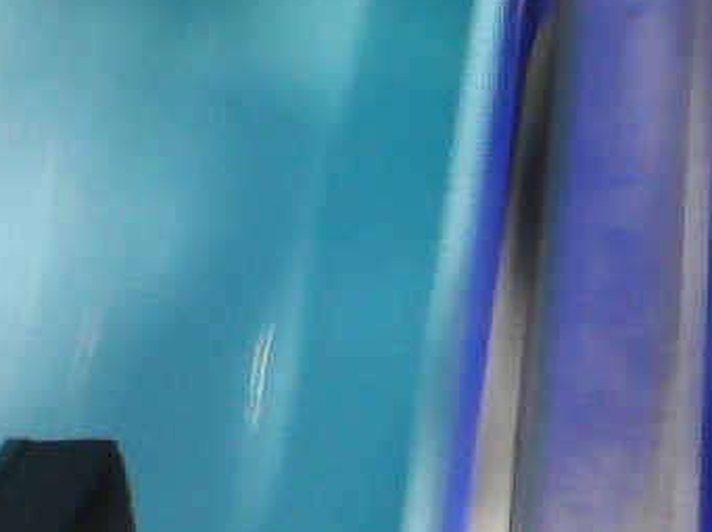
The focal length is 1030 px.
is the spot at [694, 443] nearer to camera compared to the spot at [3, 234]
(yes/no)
yes
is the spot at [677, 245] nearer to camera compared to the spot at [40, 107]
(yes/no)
yes
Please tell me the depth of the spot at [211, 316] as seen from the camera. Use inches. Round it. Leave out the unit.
10
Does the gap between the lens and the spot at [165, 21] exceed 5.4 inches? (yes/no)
yes
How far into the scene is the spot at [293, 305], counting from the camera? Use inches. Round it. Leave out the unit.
10
